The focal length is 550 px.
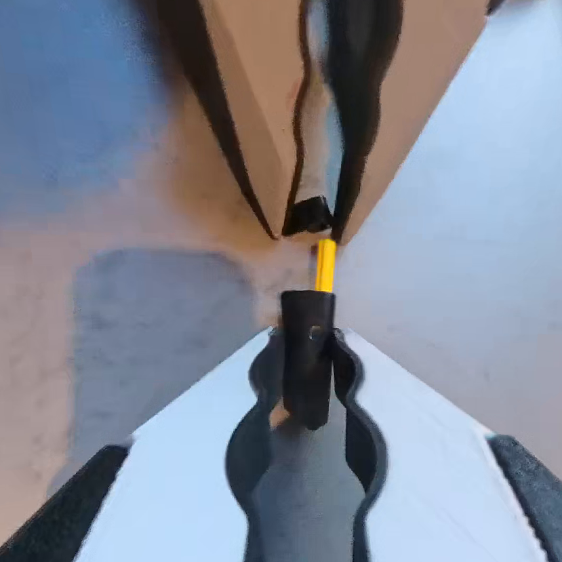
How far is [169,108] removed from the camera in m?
0.18

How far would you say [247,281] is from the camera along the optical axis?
6.38 inches

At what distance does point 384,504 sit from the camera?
0.253 ft

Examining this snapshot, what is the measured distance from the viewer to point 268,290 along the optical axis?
16.2 centimetres

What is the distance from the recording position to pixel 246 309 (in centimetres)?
15.9

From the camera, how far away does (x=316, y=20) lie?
0.646ft

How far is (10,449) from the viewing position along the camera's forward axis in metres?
0.14

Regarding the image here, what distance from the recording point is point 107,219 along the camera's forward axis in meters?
0.16
